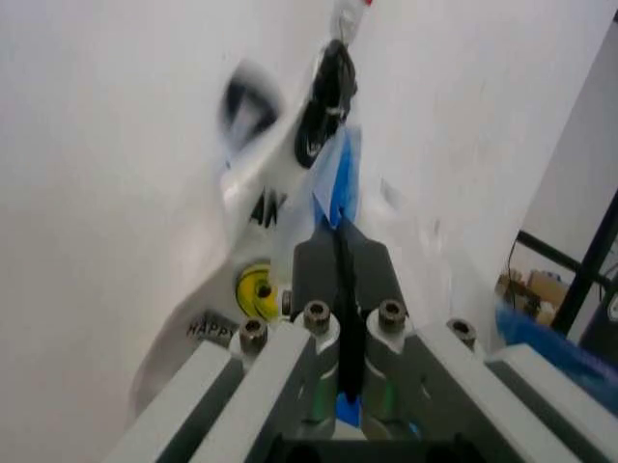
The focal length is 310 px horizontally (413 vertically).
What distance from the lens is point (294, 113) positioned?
1.240 ft

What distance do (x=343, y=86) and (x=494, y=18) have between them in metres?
0.28

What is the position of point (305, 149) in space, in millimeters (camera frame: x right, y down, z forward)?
(-3, -80, 397)

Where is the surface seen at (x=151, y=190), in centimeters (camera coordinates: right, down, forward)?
(-17.2, -3.6, 34.2)

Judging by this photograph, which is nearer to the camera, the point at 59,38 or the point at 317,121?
the point at 59,38

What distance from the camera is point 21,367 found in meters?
0.33

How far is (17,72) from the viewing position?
0.28m

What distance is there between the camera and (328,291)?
0.10 metres

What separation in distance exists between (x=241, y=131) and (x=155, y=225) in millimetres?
126

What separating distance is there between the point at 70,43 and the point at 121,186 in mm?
106

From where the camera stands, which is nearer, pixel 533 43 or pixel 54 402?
pixel 54 402

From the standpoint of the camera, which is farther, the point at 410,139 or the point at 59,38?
the point at 410,139

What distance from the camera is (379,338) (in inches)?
3.35

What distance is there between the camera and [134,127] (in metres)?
0.32

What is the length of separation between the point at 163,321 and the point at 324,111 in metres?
0.28

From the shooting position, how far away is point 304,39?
1.219 feet

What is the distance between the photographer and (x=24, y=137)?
28.8 cm

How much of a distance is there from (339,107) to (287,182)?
0.10 metres

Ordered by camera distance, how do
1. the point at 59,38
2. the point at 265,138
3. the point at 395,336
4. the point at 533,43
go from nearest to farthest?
the point at 395,336 → the point at 59,38 → the point at 265,138 → the point at 533,43

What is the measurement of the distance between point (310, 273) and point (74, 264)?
333 mm

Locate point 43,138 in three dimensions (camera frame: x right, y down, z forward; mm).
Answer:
(-250, -68, 294)

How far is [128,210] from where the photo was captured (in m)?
0.34

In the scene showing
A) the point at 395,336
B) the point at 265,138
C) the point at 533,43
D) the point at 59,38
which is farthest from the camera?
the point at 533,43
